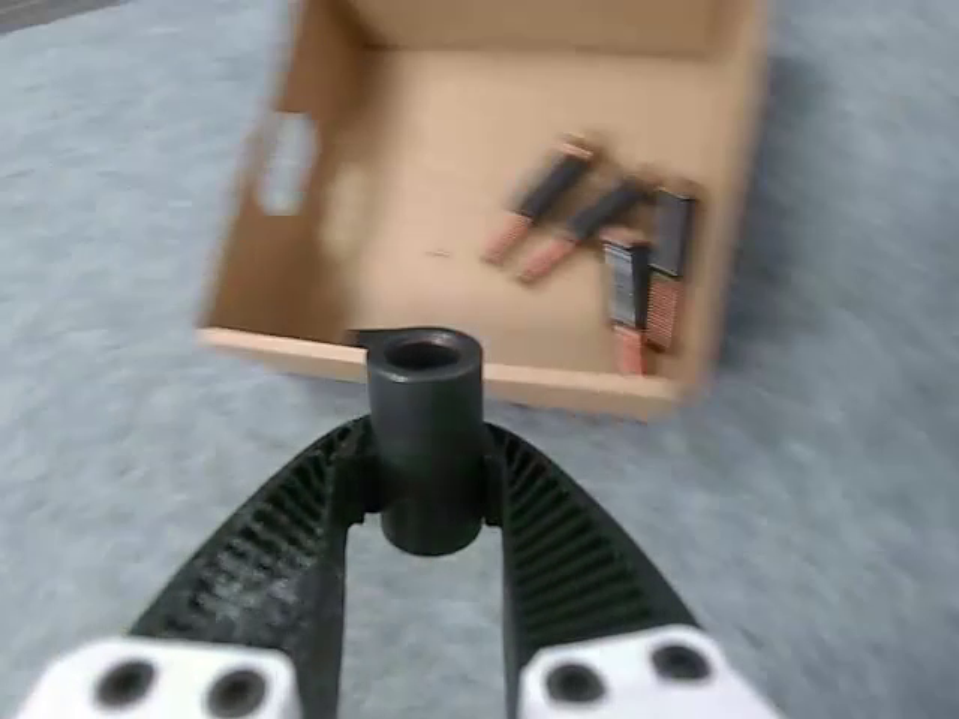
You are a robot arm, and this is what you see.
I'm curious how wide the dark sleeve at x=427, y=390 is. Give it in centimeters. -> About 2.0cm
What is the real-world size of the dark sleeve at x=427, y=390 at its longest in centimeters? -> About 4.3cm
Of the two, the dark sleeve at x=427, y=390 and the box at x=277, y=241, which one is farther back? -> The box
